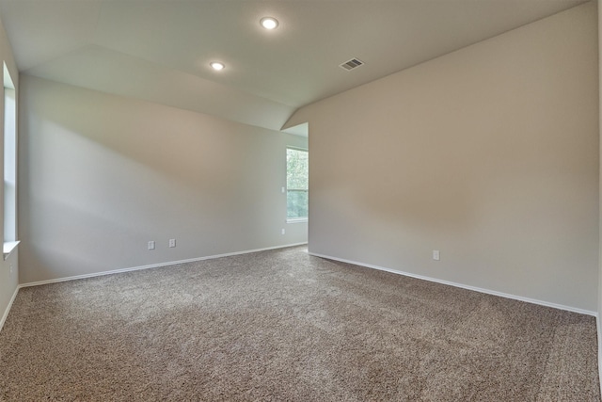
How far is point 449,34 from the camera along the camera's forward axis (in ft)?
9.32

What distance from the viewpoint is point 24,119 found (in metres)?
3.22

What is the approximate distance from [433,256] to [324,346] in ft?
7.01

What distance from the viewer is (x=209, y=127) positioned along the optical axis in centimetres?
478

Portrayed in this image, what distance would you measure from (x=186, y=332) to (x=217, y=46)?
2.85 meters

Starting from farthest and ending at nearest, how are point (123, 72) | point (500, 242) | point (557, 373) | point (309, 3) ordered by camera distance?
point (123, 72)
point (500, 242)
point (309, 3)
point (557, 373)

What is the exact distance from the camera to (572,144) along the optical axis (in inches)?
97.7

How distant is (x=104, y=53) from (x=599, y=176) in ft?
16.2

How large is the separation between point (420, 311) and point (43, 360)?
286cm

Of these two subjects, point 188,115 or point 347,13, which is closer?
point 347,13

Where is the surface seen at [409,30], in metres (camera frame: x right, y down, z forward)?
(1.10, -1.72, 2.77)

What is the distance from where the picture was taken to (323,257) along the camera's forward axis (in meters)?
4.76

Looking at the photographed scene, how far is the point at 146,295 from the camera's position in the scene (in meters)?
2.97

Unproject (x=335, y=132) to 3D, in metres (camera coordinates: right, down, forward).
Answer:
(0.57, -1.14, 4.55)

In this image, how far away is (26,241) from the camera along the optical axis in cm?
324

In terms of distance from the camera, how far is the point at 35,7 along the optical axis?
217 cm

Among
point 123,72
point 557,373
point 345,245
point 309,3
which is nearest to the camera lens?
point 557,373

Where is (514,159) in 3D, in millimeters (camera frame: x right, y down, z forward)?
(2169, -419, 2781)

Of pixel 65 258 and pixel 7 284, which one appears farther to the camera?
pixel 65 258

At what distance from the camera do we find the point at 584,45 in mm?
2412

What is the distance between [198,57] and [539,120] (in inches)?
145

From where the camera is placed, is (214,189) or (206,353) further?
(214,189)

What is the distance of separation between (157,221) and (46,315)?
193 centimetres
